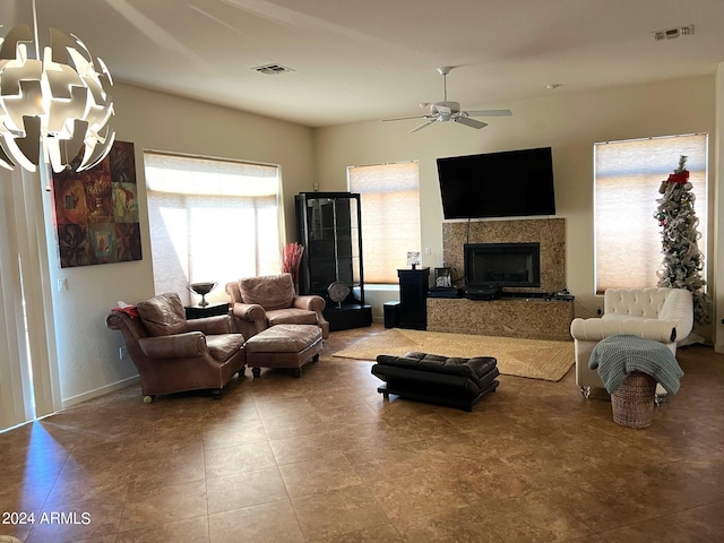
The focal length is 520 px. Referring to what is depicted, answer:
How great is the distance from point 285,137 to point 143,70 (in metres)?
3.08

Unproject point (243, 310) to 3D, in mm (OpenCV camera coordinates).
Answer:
(-1429, 472, 6234)

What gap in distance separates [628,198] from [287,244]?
471cm

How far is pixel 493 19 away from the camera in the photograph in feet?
13.0

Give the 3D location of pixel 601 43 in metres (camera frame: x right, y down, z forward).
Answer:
(2.14, -2.04, 4.61)

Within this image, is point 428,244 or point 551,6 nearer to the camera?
point 551,6

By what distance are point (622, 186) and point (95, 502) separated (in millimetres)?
6478

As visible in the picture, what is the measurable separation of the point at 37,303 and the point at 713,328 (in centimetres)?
707

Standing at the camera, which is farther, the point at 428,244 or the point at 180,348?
the point at 428,244

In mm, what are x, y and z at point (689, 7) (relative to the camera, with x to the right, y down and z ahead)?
(2443, -1970, 3848)

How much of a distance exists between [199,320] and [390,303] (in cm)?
317

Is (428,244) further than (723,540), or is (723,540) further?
(428,244)

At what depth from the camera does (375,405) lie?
4.52 metres

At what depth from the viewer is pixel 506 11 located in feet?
12.5

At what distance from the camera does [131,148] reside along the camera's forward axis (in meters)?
5.48

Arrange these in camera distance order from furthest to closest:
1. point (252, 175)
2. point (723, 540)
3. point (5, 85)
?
point (252, 175)
point (723, 540)
point (5, 85)

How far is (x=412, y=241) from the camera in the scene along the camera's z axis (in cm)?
805

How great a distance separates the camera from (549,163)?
21.5 ft

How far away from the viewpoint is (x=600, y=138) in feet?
21.6

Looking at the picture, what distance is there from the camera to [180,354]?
469 centimetres

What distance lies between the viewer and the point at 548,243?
700 cm

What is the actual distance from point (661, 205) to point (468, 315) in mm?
2698

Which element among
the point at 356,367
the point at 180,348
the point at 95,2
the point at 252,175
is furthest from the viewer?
the point at 252,175
